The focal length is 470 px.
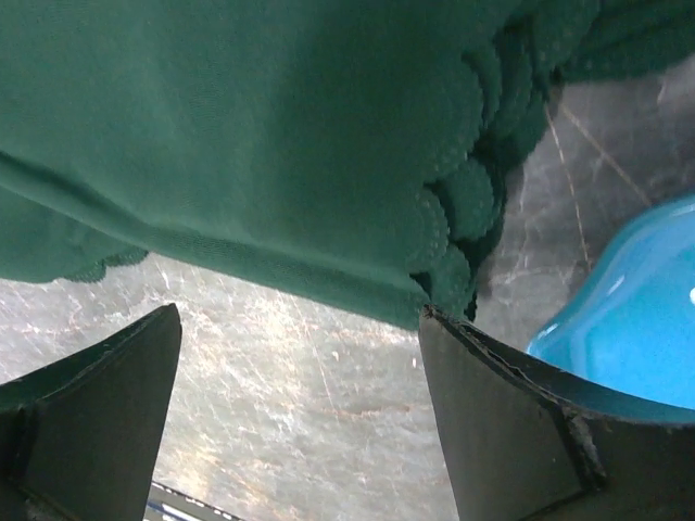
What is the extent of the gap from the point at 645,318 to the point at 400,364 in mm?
100

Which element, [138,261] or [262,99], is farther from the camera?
[138,261]

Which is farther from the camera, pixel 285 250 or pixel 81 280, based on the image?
pixel 81 280

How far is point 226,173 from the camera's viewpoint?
167mm

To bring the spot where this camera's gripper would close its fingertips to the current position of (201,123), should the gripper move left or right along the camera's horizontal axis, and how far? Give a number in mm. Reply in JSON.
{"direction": "left", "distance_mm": 35}

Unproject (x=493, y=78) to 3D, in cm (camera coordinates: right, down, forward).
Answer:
(3.8, -4.8, 12.8)

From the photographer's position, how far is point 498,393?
9.2 cm

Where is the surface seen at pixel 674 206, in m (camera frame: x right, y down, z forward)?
(0.074, -0.012, 0.114)

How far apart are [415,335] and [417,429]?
2.61 inches

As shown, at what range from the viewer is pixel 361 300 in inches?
7.37

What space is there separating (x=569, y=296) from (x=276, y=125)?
11.4 cm

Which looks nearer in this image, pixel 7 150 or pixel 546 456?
pixel 546 456

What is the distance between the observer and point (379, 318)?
191 mm

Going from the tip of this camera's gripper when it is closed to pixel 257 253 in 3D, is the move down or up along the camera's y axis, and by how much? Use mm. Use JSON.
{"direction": "up", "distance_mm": 20}

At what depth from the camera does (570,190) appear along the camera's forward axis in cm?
14.5

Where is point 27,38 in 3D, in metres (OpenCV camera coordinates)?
(-0.122, -0.085, 0.168)

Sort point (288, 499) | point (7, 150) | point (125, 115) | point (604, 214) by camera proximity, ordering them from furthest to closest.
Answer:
point (288, 499) → point (7, 150) → point (125, 115) → point (604, 214)

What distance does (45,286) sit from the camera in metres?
0.309

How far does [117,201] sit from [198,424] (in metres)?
0.213

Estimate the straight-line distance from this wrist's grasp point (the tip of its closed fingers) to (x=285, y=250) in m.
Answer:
0.038

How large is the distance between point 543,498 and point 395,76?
10.9cm

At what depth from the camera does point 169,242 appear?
0.201 metres

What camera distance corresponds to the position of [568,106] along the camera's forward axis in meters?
0.132

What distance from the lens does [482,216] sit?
150 millimetres

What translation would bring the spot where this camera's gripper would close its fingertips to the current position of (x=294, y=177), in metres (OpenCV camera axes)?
(-0.002, -0.046, 0.010)

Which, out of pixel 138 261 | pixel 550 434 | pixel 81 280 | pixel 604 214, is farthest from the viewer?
pixel 81 280
